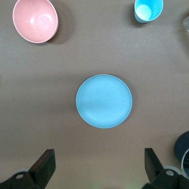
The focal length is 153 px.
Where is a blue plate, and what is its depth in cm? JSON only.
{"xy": [103, 101], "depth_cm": 56.8}
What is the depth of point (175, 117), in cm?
57.3
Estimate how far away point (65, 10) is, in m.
0.498
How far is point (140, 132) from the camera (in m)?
0.595
